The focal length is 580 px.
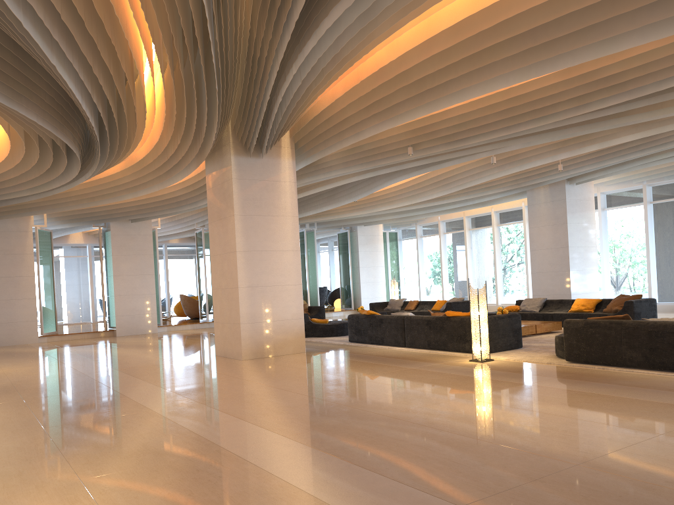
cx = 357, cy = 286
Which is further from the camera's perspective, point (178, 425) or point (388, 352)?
point (388, 352)

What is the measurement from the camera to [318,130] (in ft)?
32.2

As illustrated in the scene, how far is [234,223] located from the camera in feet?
32.8

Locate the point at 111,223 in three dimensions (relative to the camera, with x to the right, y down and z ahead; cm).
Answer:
(-755, -193, 1793)

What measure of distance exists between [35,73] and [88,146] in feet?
11.3

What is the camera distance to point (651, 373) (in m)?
6.61

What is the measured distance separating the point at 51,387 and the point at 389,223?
58.6 feet

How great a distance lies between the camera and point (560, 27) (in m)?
6.08

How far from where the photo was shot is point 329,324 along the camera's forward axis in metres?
13.4

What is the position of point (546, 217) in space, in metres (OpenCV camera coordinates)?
(5.11, -1.84, 15.73)

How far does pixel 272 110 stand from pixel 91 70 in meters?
2.23

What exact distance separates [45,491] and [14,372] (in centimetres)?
752

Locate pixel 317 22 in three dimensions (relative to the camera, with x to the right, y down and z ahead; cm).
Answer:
(-37, -244, 540)

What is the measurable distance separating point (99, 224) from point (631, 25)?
17262mm

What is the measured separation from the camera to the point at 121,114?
33.3 ft

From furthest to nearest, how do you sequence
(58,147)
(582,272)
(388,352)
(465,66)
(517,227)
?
(517,227) > (582,272) > (58,147) > (388,352) > (465,66)

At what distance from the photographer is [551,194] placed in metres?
15.6

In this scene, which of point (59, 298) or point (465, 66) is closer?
point (465, 66)

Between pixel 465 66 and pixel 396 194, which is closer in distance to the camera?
pixel 465 66

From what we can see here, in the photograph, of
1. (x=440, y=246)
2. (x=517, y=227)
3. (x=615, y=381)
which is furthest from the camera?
(x=440, y=246)

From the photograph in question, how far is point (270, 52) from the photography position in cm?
622

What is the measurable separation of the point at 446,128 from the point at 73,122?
5887mm

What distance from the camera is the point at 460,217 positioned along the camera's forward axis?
867 inches
